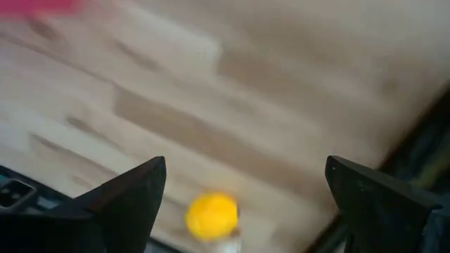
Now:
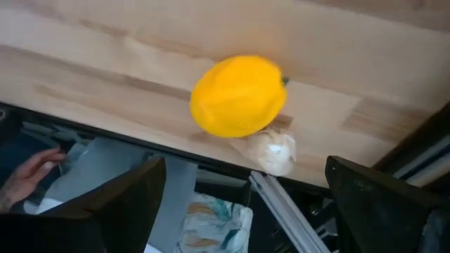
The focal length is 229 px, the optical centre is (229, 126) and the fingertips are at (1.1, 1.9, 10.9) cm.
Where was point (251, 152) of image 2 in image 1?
[213, 250]
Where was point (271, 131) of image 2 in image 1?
[228, 237]
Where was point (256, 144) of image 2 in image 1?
[218, 245]
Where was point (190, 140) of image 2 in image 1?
[171, 234]
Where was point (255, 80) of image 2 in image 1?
[224, 209]
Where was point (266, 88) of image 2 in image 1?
[229, 214]
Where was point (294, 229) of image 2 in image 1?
out of view
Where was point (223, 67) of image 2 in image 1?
[209, 199]
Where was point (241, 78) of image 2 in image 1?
[218, 207]
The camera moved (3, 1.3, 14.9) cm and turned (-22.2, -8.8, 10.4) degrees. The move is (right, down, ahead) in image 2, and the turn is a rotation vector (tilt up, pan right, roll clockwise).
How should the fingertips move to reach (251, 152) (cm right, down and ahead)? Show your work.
Match in image 1: (213, 250)
Lens distortion: small, but the point shifts too little to triangulate reliably
Estimated depth ≈ 19.7 cm
Right of the camera = (x - centre x) · depth / focal length = (251 - 229) · 19.7 / 229 = 1.9 cm
Down from the camera = (y - centre y) · depth / focal length = (152 - 126) · 19.7 / 229 = 2.2 cm
From the fingertips = (right, down, depth) - fingertips = (1.9, 2.2, 19.7) - (1.1, 1.9, 10.9) = (0.8, 0.3, 8.8) cm
Between the fingers? no
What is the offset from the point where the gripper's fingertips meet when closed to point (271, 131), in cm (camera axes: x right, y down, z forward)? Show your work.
Match in image 1: (228, 237)
Lens distortion: small
With the camera's turn undone = (228, 237) rotated by (22.2, 8.8, -10.4) degrees = (273, 137)
Parallax in y = 137 - 131 = 6 px, too small to triangulate
Estimated depth ≈ 18.7 cm
Right of the camera = (x - centre x) · depth / focal length = (271 - 229) · 18.7 / 229 = 3.4 cm
Down from the camera = (y - centre y) · depth / focal length = (131 - 126) · 18.7 / 229 = 0.4 cm
From the fingertips = (right, down, depth) - fingertips = (3.4, 0.4, 18.7) - (1.1, 1.9, 10.9) = (2.3, -1.5, 7.8) cm
Between the fingers? no
